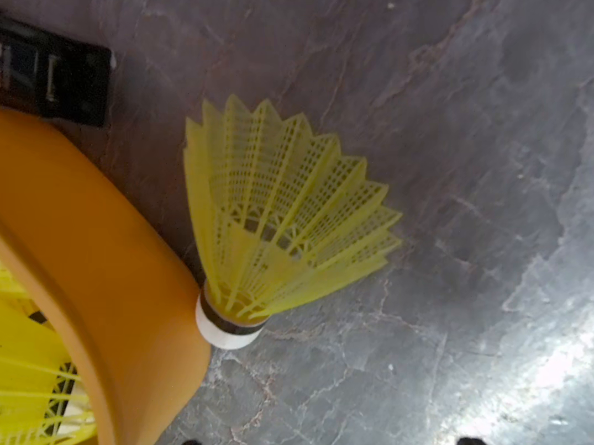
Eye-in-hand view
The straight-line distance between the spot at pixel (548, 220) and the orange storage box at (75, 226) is 0.148 m.
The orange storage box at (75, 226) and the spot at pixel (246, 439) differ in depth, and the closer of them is the orange storage box at (75, 226).
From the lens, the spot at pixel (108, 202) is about 0.147 m away.
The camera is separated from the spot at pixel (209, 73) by 0.146 m.
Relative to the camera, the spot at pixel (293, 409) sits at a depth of 0.155 m.
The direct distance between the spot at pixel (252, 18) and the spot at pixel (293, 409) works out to 0.143 m.
